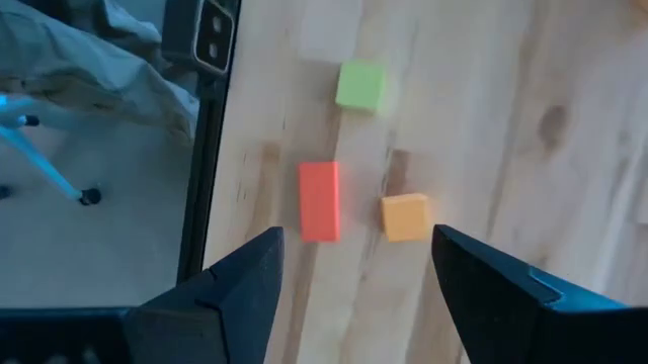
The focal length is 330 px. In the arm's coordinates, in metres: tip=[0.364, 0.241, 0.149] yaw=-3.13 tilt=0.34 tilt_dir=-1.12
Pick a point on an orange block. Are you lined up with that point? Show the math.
Orange block: pixel (406, 216)
Where the gripper would land: (373, 196)
Gap right in the picture ≈ 0.024 m
Gap up in the picture ≈ -0.012 m
Picture right, in the arm's axes = (cos(yaw), sin(yaw)) = (cos(-3.13), sin(-3.13)) = (-1.000, -0.012)
Picture up, in the arm's axes = (-sin(yaw), cos(yaw)) = (0.012, -1.000)
Move = gap right × picture right + gap up × picture up = 0.024 × (-1.000, -0.012) + (-0.012) × (0.012, -1.000) = (-0.024, 0.012) m
New position = tip + move = (0.364, 0.241) + (-0.024, 0.012) = (0.340, 0.253) m
Length of the move = √((-0.024)² + 0.012²) = 0.027 m
Lined up (within 0.02 m)? 0.027 ≥ 0.02, so no
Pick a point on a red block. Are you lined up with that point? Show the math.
Red block: pixel (319, 200)
Where the gripper would land: (373, 196)
Gap right in the picture ≈ -0.040 m
Gap up in the picture ≈ -0.003 m
Picture right, in the arm's axes = (cos(yaw), sin(yaw)) = (cos(-3.13), sin(-3.13)) = (-1.000, -0.012)
Picture up, in the arm's axes = (-sin(yaw), cos(yaw)) = (0.012, -1.000)
Move = gap right × picture right + gap up × picture up = -0.040 × (-1.000, -0.012) + (-0.003) × (0.012, -1.000) = (0.040, 0.003) m
New position = tip + move = (0.364, 0.241) + (0.040, 0.003) = (0.404, 0.244) m
Length of the move = √(0.040² + 0.003²) = 0.040 m
Lined up (within 0.02 m)? 0.040 ≥ 0.02, so no
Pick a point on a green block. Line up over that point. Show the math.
Green block: pixel (361, 83)
Where the gripper would land: (373, 196)
Gap right in the picture ≈ -0.008 m
Gap up in the picture ≈ 0.080 m
Picture right, in the arm's axes = (cos(yaw), sin(yaw)) = (cos(-3.13), sin(-3.13)) = (-1.000, -0.012)
Picture up, in the arm's axes = (-sin(yaw), cos(yaw)) = (0.012, -1.000)
Move = gap right × picture right + gap up × picture up = -0.008 × (-1.000, -0.012) + 0.080 × (0.012, -1.000) = (0.009, -0.080) m
New position = tip + move = (0.364, 0.241) + (0.009, -0.080) = (0.373, 0.161) m
Length of the move = √(0.009² + (-0.080)²) = 0.081 m
Lined up to begin with (within 0.02 m)? 0.081 ≥ 0.02, so no
